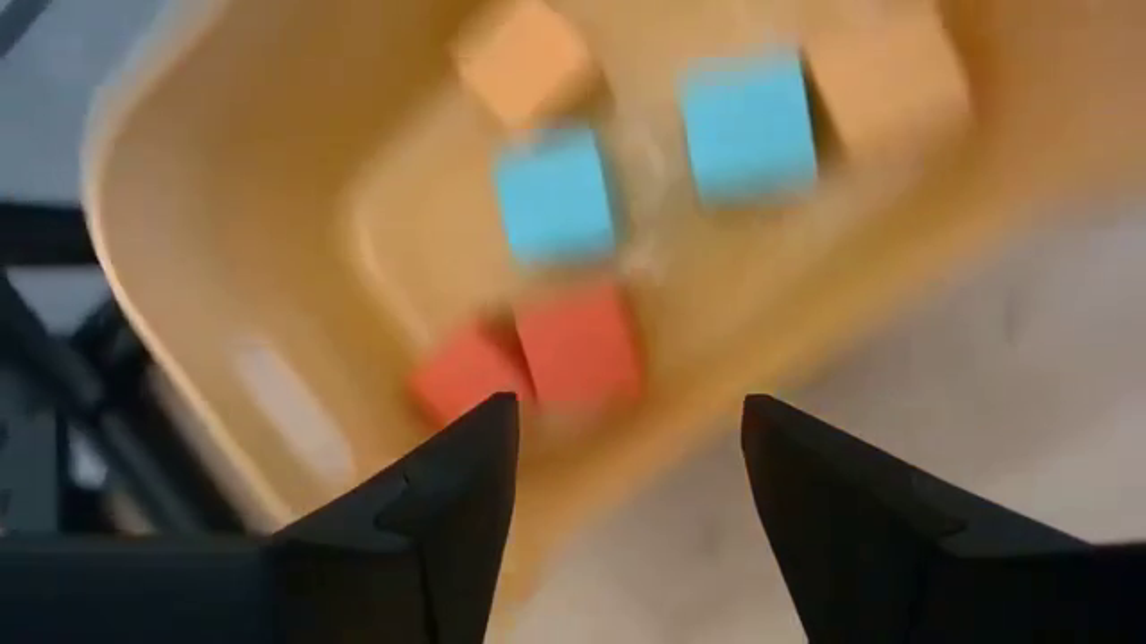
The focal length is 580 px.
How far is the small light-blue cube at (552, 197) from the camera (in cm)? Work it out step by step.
Physical span: about 2.9 cm
Endpoints: (502, 208), (607, 187)
Span in the image = sqrt((607 - 502)^2 + (208 - 187)^2) = 107 px
Distance = focal length * physical span / span in the image = 580 * 2.9 / 107 = 15.7 cm
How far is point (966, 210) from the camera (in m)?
0.144
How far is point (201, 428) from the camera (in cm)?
22.8
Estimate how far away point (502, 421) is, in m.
0.093
